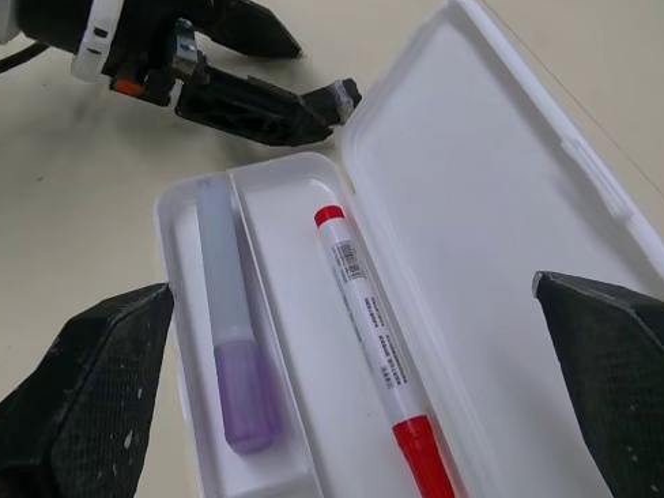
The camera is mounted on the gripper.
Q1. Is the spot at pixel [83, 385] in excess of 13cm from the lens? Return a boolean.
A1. False

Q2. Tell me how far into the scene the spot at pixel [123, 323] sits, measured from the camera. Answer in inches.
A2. 3.0in.

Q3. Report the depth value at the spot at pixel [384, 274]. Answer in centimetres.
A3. 22.8cm.

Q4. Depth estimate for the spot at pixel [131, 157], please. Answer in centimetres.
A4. 26.8cm.

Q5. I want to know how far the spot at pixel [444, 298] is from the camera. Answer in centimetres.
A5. 20.8cm.

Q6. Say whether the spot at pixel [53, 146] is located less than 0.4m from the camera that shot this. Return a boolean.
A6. True

